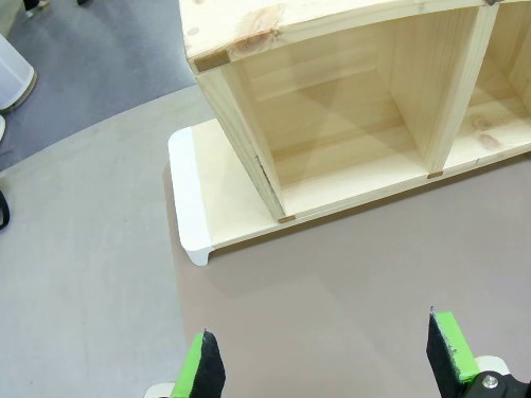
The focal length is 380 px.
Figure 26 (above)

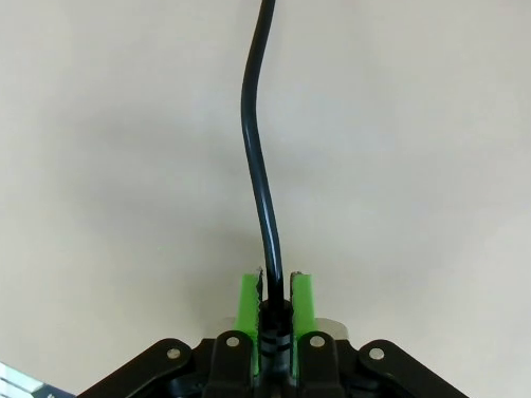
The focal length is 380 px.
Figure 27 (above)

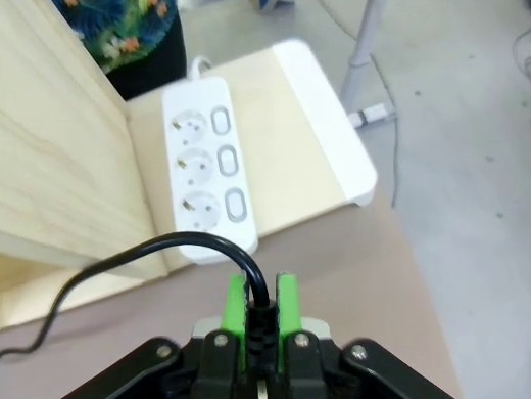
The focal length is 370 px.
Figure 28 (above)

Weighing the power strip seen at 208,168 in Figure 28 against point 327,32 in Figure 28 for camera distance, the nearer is the power strip seen at 208,168 in Figure 28.
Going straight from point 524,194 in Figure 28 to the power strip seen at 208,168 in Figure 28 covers 1529mm.
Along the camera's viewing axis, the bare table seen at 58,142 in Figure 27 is 217mm out.
